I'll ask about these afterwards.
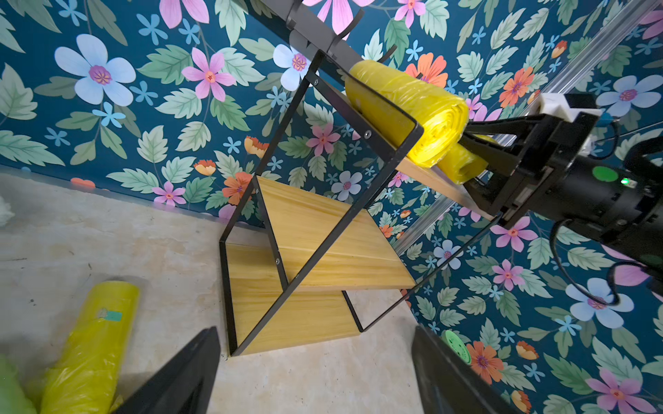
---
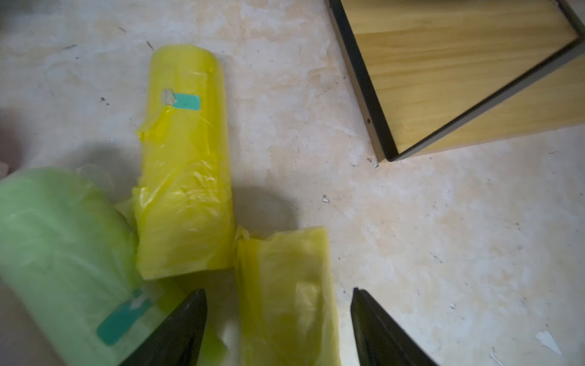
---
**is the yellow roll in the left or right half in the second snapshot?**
left

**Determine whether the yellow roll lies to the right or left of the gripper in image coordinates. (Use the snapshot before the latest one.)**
left

